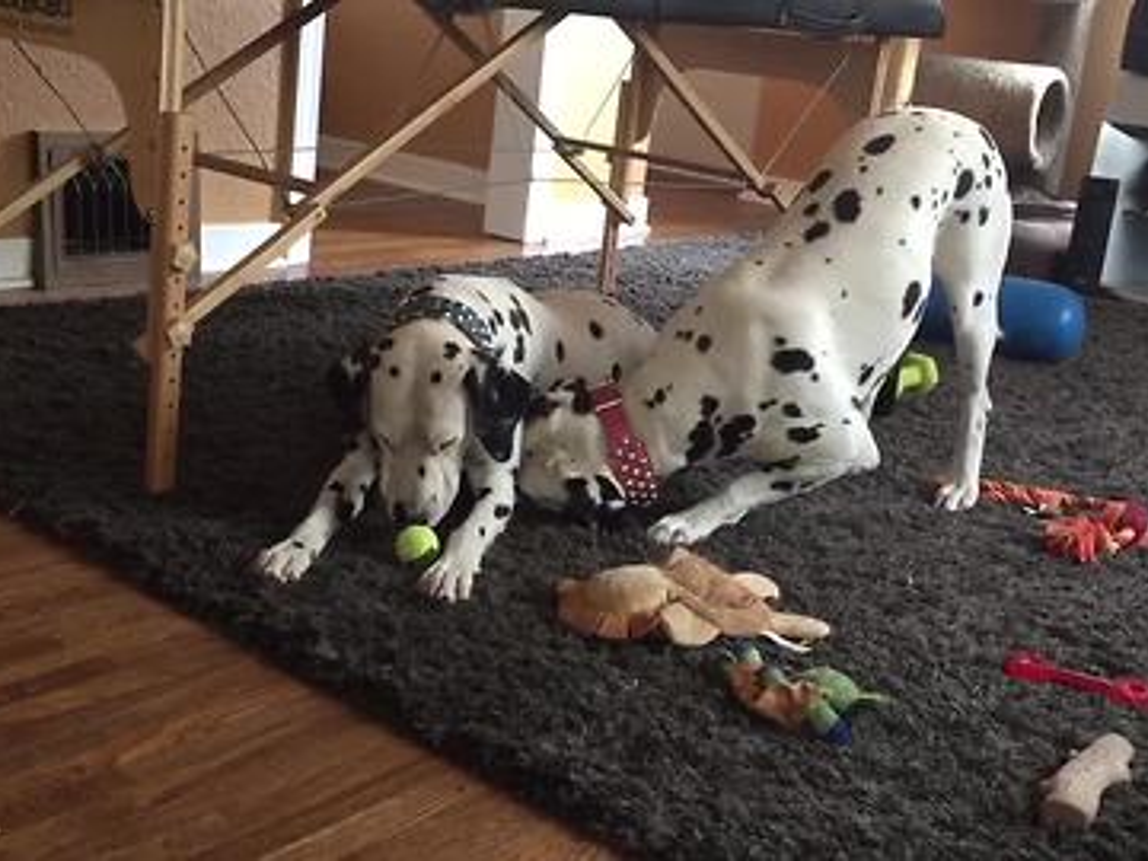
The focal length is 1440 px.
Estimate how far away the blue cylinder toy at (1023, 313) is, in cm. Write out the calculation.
Edges: (927, 301), (1087, 330)
Physical size: about 31.2 cm
Apparent size = sqrt((1087 - 927)^2 + (330 - 301)^2) = 163 px
Depth = focal length * physical size / apparent size = 1440 * 31.2 / 163 = 275.6 cm
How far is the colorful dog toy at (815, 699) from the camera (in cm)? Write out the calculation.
Edges: (726, 657), (888, 701)
Physical size: about 15.3 cm
Apparent size = sqrt((888 - 726)^2 + (701 - 657)^2) = 168 px
Depth = focal length * physical size / apparent size = 1440 * 15.3 / 168 = 131.1 cm
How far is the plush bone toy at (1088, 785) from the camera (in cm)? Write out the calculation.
Edges: (1048, 821), (1129, 740)
Physical size: about 9.6 cm
Apparent size = sqrt((1129 - 1048)^2 + (821 - 740)^2) = 115 px
Depth = focal length * physical size / apparent size = 1440 * 9.6 / 115 = 120.2 cm
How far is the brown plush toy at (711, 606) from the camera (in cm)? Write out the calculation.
Edges: (557, 616), (830, 625)
Physical size: about 27.5 cm
Apparent size = sqrt((830 - 557)^2 + (625 - 616)^2) = 273 px
Depth = focal length * physical size / apparent size = 1440 * 27.5 / 273 = 145.1 cm
